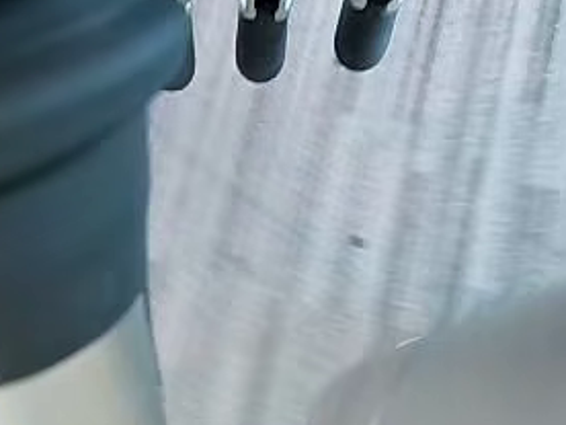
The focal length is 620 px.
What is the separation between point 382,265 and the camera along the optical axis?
1.809 ft

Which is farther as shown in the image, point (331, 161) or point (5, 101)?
point (331, 161)

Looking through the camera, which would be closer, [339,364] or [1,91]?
[1,91]

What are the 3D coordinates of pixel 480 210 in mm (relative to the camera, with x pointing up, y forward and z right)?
(3, 538, 162)

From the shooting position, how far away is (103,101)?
5.8cm

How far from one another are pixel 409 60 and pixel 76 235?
54.7 cm

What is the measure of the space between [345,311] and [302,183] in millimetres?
117

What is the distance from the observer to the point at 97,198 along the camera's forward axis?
0.062 meters

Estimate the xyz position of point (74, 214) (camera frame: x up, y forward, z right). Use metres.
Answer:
(0.000, 0.060, -0.021)

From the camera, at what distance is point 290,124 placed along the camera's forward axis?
59.1 centimetres

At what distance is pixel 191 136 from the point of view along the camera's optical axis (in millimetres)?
617

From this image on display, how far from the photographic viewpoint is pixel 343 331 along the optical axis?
55.1 centimetres

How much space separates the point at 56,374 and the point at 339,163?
1.698 feet

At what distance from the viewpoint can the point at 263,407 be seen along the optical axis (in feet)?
1.835

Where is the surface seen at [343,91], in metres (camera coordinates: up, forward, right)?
(0.114, 0.583, 0.057)

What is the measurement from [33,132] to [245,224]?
535 millimetres

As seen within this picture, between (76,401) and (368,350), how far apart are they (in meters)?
0.493

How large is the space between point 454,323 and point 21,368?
0.501 metres

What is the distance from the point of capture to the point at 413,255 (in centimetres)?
54.6

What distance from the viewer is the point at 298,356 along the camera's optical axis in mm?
558

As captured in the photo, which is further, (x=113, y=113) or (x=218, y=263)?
(x=218, y=263)
